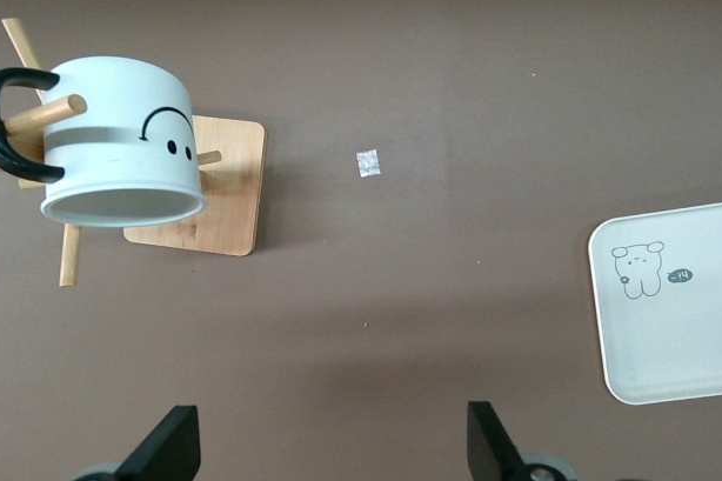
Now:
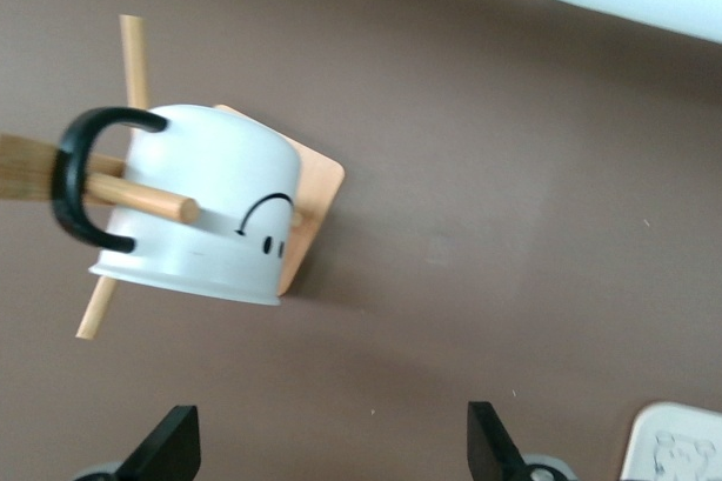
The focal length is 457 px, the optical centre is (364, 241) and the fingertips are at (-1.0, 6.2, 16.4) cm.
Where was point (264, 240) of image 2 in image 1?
[167, 143]
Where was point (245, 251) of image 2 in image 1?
[152, 152]
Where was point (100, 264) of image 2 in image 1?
[47, 196]
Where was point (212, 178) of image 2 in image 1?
[103, 103]
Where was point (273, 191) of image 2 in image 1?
[161, 105]
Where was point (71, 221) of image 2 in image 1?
[3, 156]
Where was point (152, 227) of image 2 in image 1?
[72, 153]
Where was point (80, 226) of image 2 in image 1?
[10, 159]
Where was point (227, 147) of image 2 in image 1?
[109, 78]
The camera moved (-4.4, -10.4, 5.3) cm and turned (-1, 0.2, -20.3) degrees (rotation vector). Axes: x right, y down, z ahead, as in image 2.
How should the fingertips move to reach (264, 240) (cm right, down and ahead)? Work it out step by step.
Match in image 1: (167, 143)
Lens distortion: small
Without the rotation = (167, 143) rotated by (1, -0.2, 20.3) degrees = (212, 72)
Shift in y = 72 - 240 = -168 px
Pixels from centre = 72 - 241 = -169 px
Depth = (focal length * move down - pixels from centre * move ahead) / shift = (457 * (-10.4) - (-169) * 5.3) / (-168) = (-4752.8 - (-895.7)) / (-168) = -3857.1 / (-168) = 23.0 cm
Right of the camera = (x - centre x) * depth / focal length = (264 - 364) * 23.0 / 457 = -5.0 cm
Down from the camera = (y - centre y) * depth / focal length = (240 - 241) * 23.0 / 457 = -0.1 cm
From the fingertips = (right, down, depth) - fingertips = (-5.0, -0.1, 23.0) - (-1.0, 6.2, 16.4) = (-4.0, -6.3, 6.6) cm
Between the fingers? no
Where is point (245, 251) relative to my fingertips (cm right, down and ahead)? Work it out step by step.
Match in image 1: (152, 152)
Lens distortion: small
Without the rotation = (152, 152) rotated by (1, -0.2, 20.3) degrees = (195, 75)
Shift in y = 75 - 251 = -176 px
Pixels from centre = 75 - 241 = -166 px
Depth = (focal length * move down - pixels from centre * move ahead) / shift = (457 * (-10.4) - (-166) * 5.3) / (-176) = (-4752.8 - (-879.8)) / (-176) = -3873 / (-176) = 22.0 cm
Right of the camera = (x - centre x) * depth / focal length = (245 - 364) * 22.0 / 457 = -5.7 cm
Down from the camera = (y - centre y) * depth / focal length = (251 - 241) * 22.0 / 457 = 0.5 cm
From the fingertips = (right, down, depth) - fingertips = (-5.7, 0.5, 22.0) - (-1.0, 6.2, 16.4) = (-4.7, -5.7, 5.6) cm
Between the fingers? no
